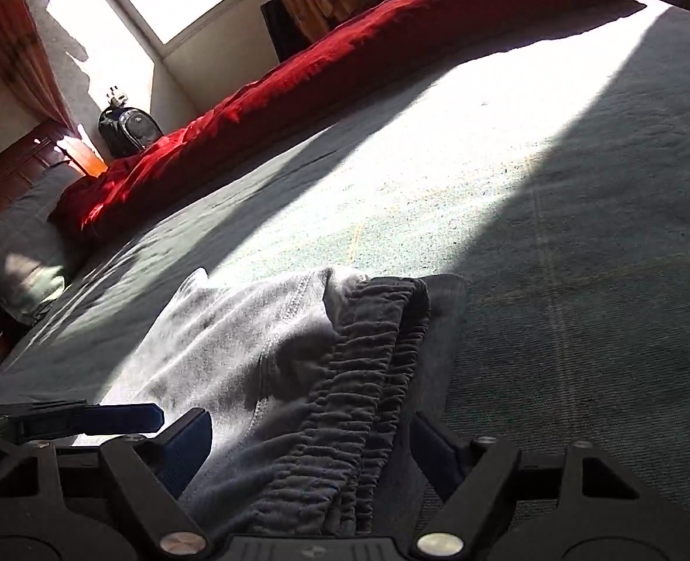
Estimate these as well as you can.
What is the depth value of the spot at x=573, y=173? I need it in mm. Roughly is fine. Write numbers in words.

Two hundred ninety-seven millimetres

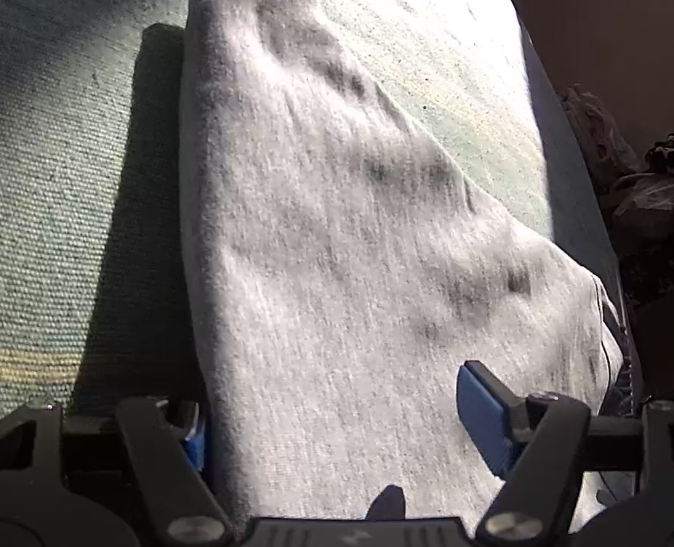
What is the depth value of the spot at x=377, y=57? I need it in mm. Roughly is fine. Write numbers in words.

Three hundred thirteen millimetres

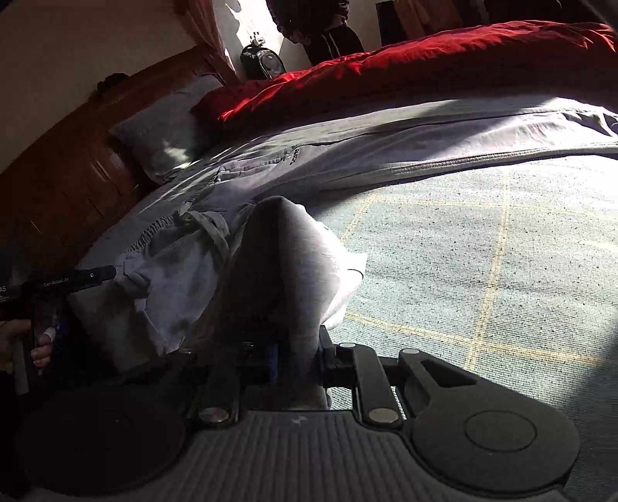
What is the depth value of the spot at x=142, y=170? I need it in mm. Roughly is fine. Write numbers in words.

One thousand ninety-five millimetres

